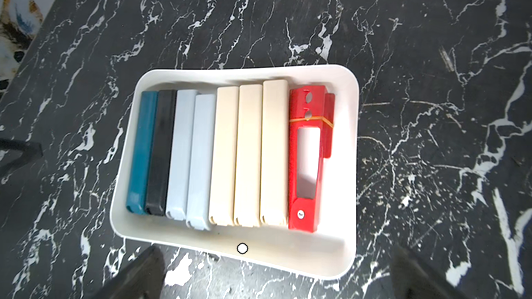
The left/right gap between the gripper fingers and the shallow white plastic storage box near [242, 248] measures 40 millimeters left.
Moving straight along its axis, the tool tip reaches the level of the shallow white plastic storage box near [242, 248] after 100 millimeters.
